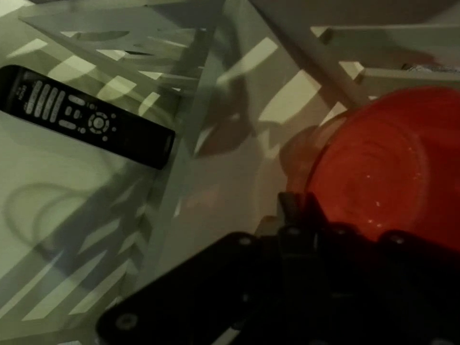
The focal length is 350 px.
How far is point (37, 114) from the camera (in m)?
0.369
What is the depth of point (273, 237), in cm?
13.4
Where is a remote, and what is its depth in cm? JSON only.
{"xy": [84, 114], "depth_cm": 40.6}
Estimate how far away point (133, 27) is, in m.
0.269
